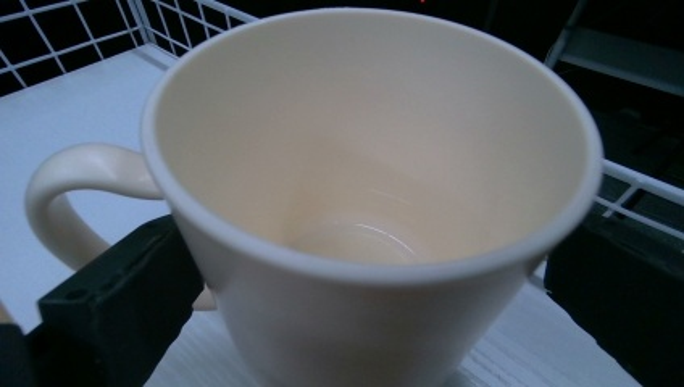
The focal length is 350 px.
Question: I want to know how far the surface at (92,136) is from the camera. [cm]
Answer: The depth is 19.5 cm.

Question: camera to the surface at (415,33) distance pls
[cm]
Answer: The surface at (415,33) sits about 9.8 cm away.

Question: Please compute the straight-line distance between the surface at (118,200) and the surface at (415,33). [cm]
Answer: Best guess: 14.9 cm.

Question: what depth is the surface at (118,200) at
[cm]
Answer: 16.4 cm from the camera.

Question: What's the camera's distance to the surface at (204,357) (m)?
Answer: The depth is 0.120 m.

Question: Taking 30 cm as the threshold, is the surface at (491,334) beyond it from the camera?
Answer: no

